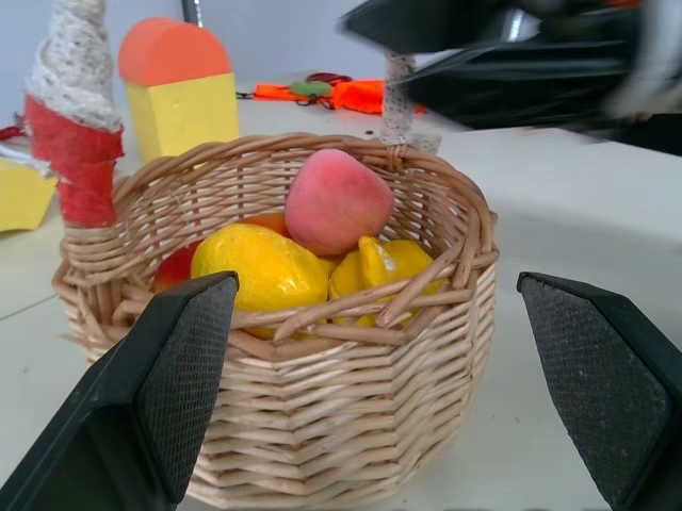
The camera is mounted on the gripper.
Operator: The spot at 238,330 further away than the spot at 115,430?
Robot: yep
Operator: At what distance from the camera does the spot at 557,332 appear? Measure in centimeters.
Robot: ~8.5 cm
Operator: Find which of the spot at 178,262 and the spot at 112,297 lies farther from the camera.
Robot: the spot at 178,262
